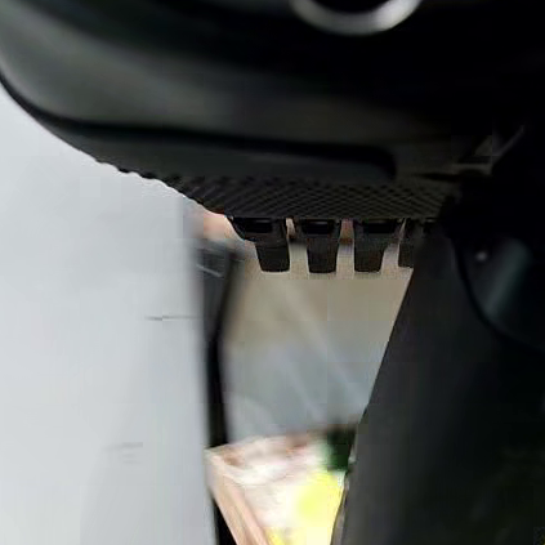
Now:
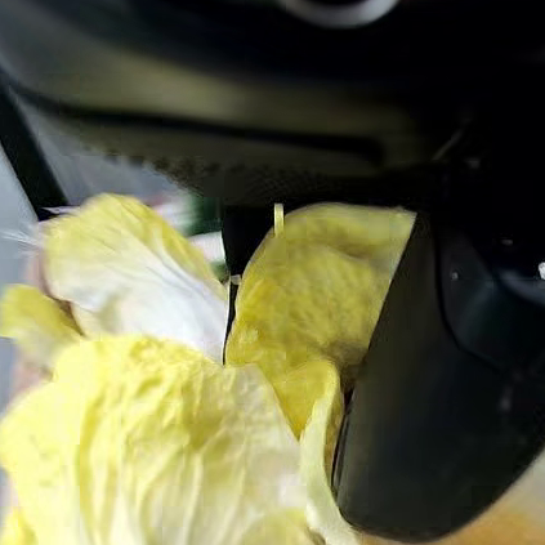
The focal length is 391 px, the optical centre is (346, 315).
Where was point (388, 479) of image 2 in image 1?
on the gripper
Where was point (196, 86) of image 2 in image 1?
on the gripper
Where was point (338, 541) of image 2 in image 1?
out of view
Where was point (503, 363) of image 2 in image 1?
on the gripper
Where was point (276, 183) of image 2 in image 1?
on the gripper
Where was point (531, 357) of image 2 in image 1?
on the gripper
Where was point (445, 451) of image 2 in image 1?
on the gripper
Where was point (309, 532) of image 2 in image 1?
out of view
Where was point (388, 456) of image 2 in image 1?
on the gripper
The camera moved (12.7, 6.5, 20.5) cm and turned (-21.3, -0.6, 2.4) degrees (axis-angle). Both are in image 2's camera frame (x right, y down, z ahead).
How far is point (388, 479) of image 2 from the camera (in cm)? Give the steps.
Match in image 1: it moves with the camera, so can't triangulate
Depth: about 7.8 cm
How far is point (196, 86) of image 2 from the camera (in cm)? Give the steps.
Match in image 1: it moves with the camera, so can't triangulate
Depth: about 4.5 cm
